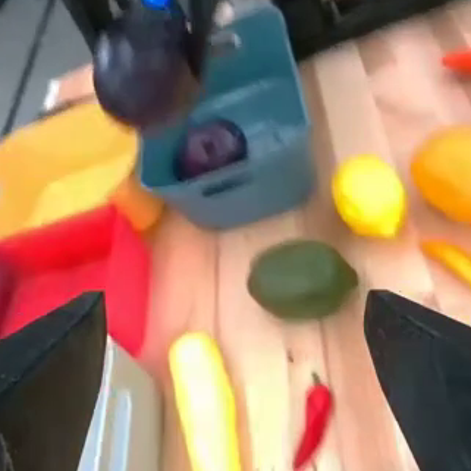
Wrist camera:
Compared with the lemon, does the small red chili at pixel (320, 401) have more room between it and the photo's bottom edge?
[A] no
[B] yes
A
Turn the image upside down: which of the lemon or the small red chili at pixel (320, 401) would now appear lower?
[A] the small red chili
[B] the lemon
B
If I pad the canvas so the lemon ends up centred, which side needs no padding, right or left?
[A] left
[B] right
A
